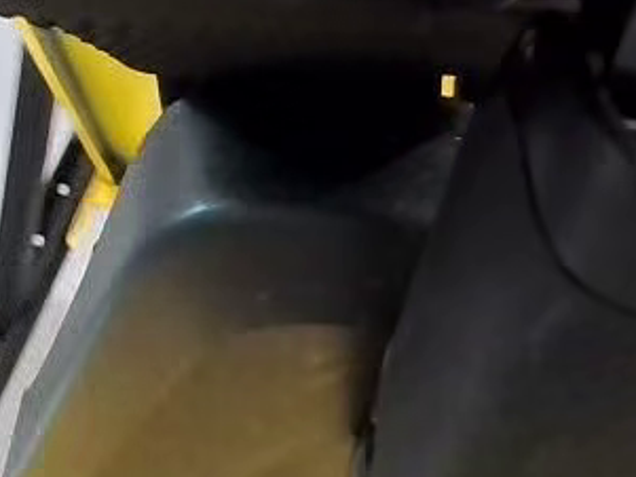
* **point 70,385 camera distance:** 9.7 cm
* **line length point 512,123 to point 396,446:** 4.4 cm
* **distance point 582,304 to point 70,385:** 7.3 cm
* **point 512,123 depth:** 6.3 cm
* **closer to camera (point 113,366 vs point 383,47):** Point 383,47
* **point 611,302 range from camera:** 5.9 cm
* **point 396,446 depth (from camera):** 8.3 cm
* **point 582,304 distance from viewpoint:** 6.0 cm
